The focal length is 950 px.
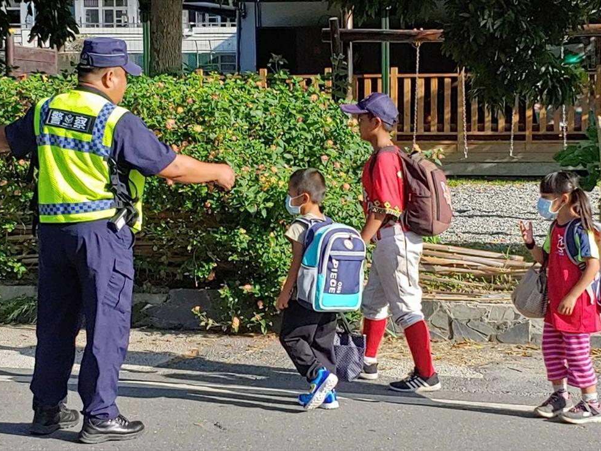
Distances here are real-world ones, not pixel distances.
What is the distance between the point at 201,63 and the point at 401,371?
19.8 meters

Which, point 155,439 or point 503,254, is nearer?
point 155,439

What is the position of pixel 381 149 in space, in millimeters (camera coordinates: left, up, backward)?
(-482, 453, -5634)

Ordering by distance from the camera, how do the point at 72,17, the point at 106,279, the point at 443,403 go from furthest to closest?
the point at 72,17 > the point at 443,403 > the point at 106,279

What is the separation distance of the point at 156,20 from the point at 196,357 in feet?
15.7

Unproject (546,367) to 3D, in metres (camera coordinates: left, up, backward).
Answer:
(-1.37, -0.79, -5.27)

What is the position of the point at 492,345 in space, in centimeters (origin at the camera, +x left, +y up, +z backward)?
(-137, -85, -677)

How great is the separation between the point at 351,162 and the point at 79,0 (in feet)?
81.1

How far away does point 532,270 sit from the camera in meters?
5.34

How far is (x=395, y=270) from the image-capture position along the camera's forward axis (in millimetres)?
5654

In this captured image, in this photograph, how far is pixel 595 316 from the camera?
5043mm

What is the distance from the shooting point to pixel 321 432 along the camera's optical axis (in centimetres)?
498

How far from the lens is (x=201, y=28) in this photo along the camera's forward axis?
27123 mm

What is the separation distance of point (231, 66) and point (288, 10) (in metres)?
6.01

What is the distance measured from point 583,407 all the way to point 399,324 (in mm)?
1178

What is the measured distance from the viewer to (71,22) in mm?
10489

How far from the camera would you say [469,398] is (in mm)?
5687

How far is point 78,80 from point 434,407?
2694 millimetres

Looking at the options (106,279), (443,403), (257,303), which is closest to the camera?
(106,279)

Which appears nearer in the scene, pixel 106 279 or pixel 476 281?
pixel 106 279

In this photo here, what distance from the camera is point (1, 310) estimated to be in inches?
297

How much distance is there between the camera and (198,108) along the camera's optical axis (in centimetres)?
700

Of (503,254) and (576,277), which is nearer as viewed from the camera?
(576,277)
